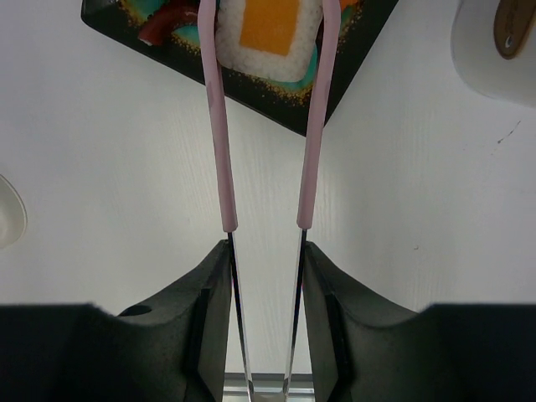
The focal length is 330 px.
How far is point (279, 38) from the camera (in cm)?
12.3
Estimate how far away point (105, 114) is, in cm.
30.1
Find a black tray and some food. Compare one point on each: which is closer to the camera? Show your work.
Black tray: pixel (281, 100), depth ≈ 26.5 cm
Food: pixel (265, 37), depth ≈ 12.3 cm
Comparison: 12.3 < 26.5
Closer: food
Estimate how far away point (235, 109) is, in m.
0.288
